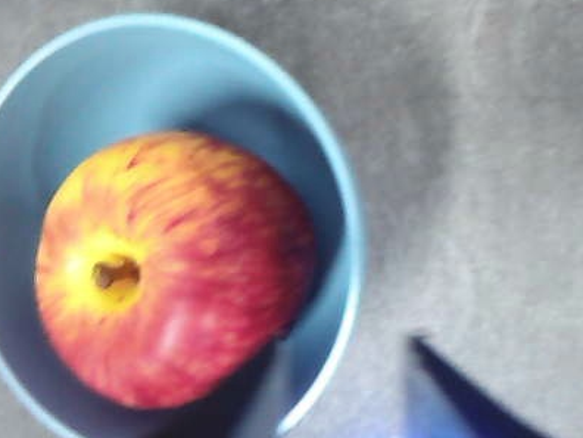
Please tell me the depth of the point at [302, 376] as seen from the camera.
Answer:
It's about 6.8 inches away.
What depth does the camera see the point at [75, 285] at?
Answer:
Approximately 7.1 inches.
Camera distance of the apple at [167, 264]?
Answer:
About 6.5 inches.
Looking at this photo, what's the depth of the blue bowl at [13, 136]?
Answer:
That's 7.9 inches.
which one is more distant the point at [248, 373] or the point at [220, 245]
Answer:
The point at [220, 245] is farther.
What's the 3D distance the blue bowl at [13, 136] to the point at [75, 285]?
Answer:
Just about 2.0 inches.
